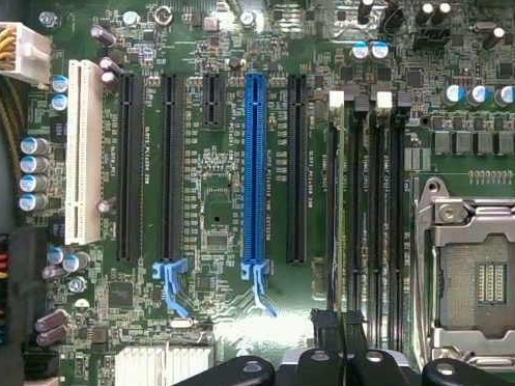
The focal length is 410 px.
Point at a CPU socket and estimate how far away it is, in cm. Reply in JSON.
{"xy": [492, 266], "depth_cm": 19.9}
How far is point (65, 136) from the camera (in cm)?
19.9
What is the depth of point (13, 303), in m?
0.180
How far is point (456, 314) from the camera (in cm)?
19.8
